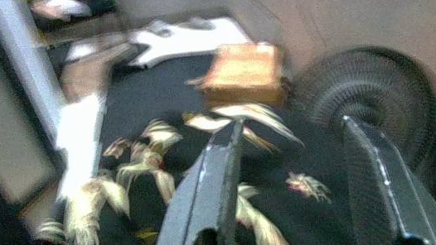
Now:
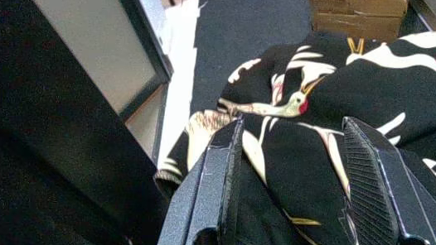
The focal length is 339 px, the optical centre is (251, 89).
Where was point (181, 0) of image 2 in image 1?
[80, 97]
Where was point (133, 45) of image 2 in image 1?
[24, 142]
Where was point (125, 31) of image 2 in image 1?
[16, 129]
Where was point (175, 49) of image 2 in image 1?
[71, 144]
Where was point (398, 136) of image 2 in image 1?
hidden
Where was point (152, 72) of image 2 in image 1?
[45, 168]
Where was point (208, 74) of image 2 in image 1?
hidden
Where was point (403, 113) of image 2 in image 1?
hidden
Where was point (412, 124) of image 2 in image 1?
hidden
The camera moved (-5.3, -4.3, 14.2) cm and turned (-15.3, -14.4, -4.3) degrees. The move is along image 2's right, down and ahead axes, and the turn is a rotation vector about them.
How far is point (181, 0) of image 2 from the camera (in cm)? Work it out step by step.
Same point in image 1: (80, 97)
Lens distortion: small
Corrected for the turn = (80, 97) rotated by (15.3, 14.4, 4.3) degrees = (176, -1)
Shift in x = 176 − 181 = -5 px, too small to triangulate
Depth ≈ 151.0 cm
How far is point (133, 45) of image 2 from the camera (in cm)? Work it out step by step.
Same point in image 1: (24, 142)
Lens distortion: small
Corrected for the turn = (24, 142) rotated by (15.3, 14.4, 4.3) degrees = (132, 37)
Shift in y = 37 − 45 = -8 px, too small to triangulate
Depth ≈ 104.0 cm
